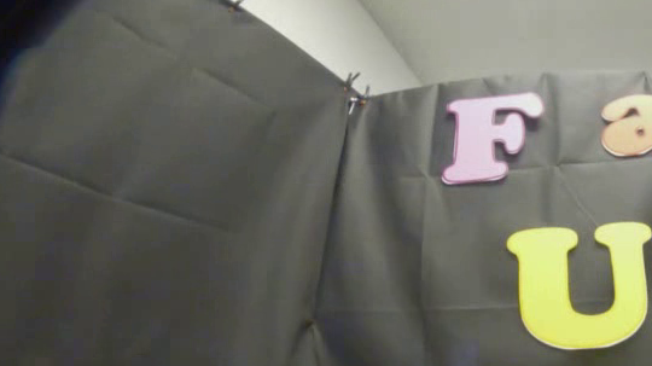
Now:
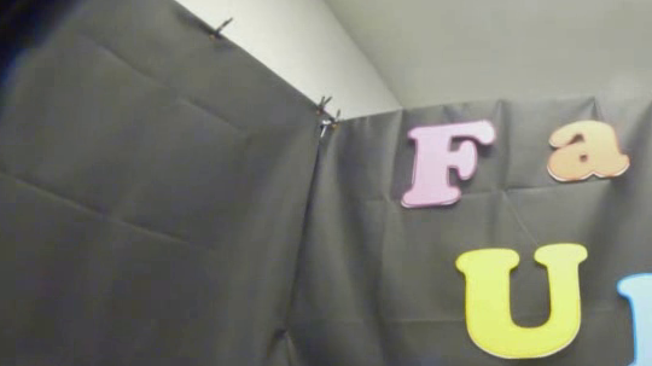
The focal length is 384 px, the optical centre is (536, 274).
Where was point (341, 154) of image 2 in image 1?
[372, 130]
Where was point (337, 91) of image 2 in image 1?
[361, 67]
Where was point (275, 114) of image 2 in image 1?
[300, 88]
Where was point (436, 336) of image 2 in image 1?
[484, 325]
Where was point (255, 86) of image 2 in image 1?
[277, 58]
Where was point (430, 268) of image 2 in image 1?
[476, 251]
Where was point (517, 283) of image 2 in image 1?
[576, 265]
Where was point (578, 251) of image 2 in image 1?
[642, 231]
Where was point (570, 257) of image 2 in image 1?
[633, 237]
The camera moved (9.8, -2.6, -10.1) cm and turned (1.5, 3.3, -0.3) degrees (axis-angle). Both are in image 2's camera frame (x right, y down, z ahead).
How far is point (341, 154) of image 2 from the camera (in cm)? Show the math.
In image 1: (372, 130)
Lens distortion: too large to triangulate
Estimated depth ≈ 122.0 cm
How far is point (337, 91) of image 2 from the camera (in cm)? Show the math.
In image 1: (361, 67)
Lens distortion: too large to triangulate
Estimated depth ≈ 199.5 cm
